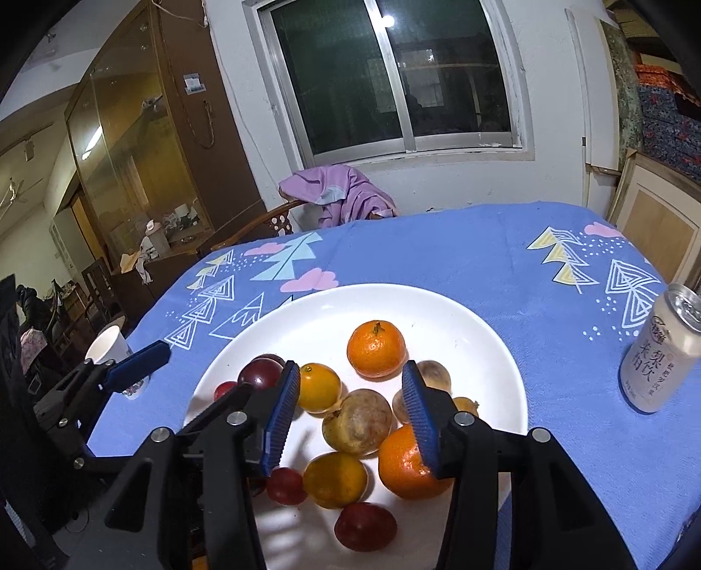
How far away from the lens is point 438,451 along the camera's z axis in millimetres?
64

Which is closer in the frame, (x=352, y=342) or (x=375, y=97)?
(x=352, y=342)

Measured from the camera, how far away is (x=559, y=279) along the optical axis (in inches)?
9.46

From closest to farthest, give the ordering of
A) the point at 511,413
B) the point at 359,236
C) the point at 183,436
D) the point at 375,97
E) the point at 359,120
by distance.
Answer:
the point at 183,436 → the point at 511,413 → the point at 359,236 → the point at 375,97 → the point at 359,120

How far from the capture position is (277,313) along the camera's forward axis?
266 millimetres

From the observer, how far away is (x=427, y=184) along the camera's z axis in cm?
111.3

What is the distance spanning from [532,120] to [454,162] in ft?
1.454

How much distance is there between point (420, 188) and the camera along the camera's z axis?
1133mm

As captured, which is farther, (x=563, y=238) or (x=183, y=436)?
(x=563, y=238)

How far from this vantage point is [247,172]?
3.971ft

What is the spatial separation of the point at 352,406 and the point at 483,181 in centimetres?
120.8

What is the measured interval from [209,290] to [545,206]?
2.011ft

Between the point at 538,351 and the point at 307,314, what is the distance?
0.223 m

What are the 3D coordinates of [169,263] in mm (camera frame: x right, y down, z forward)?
(-820, -159, 1006)

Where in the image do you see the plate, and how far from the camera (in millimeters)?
[438, 316], 227 millimeters

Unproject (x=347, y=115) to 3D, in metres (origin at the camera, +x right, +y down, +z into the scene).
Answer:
(-0.026, -0.915, 1.120)

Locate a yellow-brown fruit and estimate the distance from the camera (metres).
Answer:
[357,421], 0.143 metres

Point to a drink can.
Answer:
[657,350]

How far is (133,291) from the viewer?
3.981 ft

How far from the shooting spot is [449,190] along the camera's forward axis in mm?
1097
